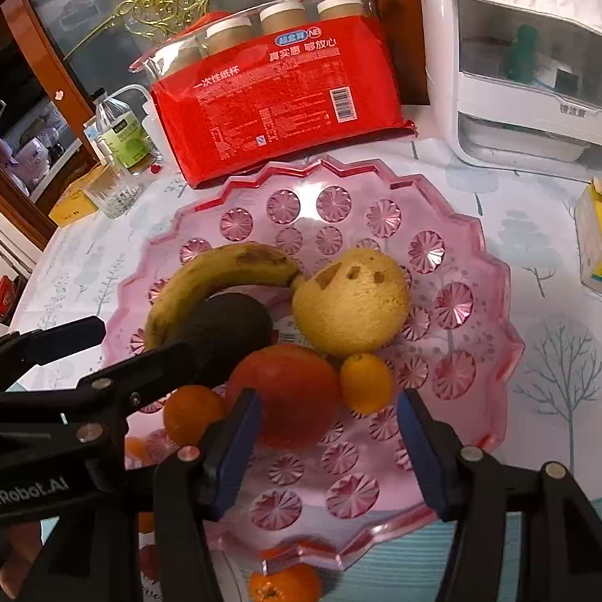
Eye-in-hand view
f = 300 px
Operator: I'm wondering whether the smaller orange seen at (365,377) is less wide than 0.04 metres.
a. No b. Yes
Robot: b.
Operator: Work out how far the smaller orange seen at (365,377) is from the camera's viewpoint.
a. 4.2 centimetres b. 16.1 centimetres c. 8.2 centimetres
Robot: b.
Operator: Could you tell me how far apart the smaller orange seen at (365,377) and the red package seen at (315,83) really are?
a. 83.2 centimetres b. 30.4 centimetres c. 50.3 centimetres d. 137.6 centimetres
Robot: b.
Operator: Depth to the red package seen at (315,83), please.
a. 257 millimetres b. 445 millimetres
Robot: a.
